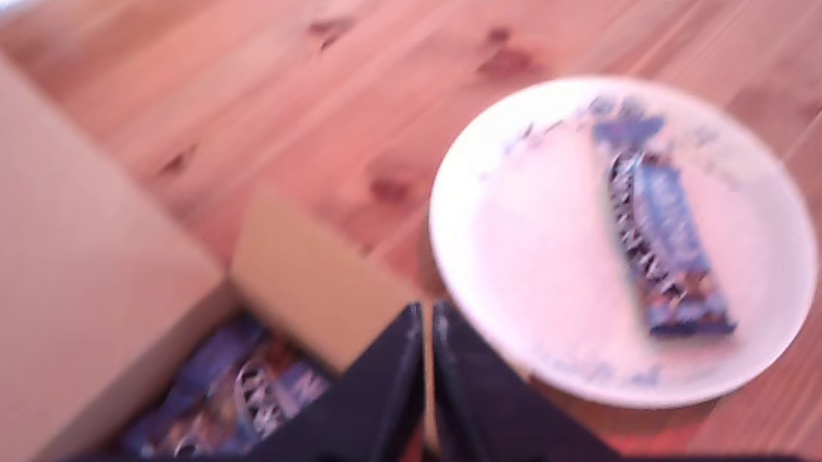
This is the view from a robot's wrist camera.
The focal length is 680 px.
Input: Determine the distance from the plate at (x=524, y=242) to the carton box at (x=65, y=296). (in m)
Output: Close to 0.232 meters.
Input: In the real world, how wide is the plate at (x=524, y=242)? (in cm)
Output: Around 19.3 centimeters across.
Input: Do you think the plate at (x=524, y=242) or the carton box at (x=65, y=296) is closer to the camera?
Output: The carton box sits closer.
